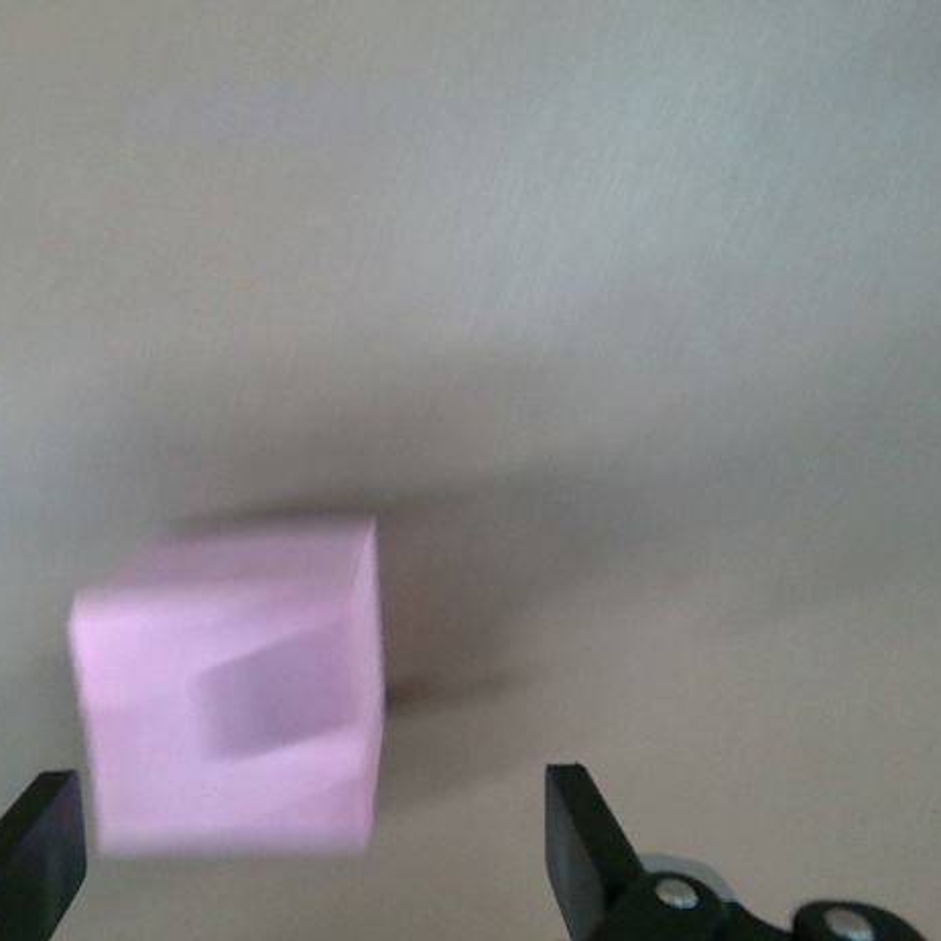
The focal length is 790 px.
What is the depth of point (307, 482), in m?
0.219
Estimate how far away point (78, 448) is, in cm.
22.3
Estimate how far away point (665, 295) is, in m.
0.200
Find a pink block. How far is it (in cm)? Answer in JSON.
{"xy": [226, 655], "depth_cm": 16.9}
